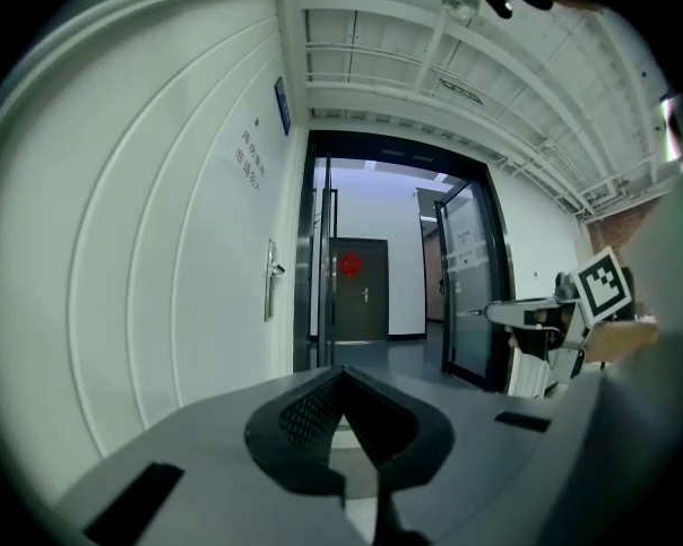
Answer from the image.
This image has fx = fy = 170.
Question: For this photo, is pixel (433, 356) or pixel (195, 202) closer to the camera?
Answer: pixel (195, 202)

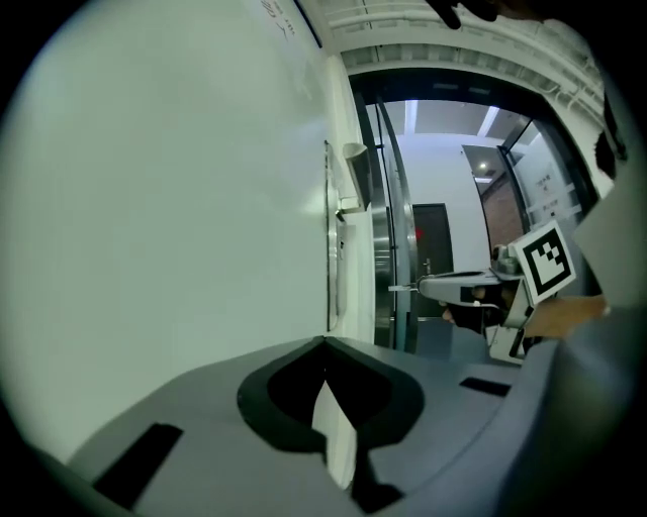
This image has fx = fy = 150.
Question: For this photo, is pixel (409, 168) or pixel (453, 327) closer to the camera?
Answer: pixel (453, 327)

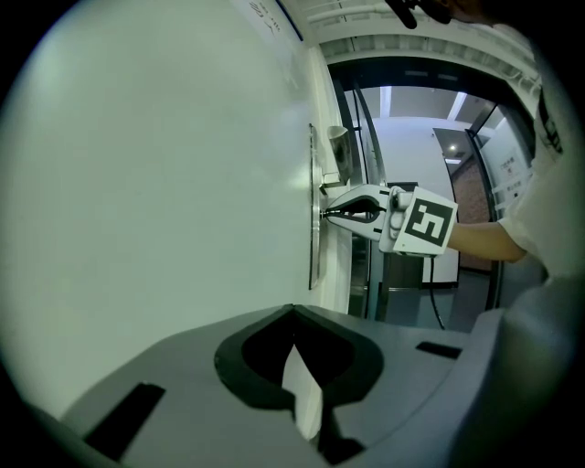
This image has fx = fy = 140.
Question: For this photo, is pixel (209, 220) or pixel (245, 240) closer to the camera?
Answer: pixel (209, 220)

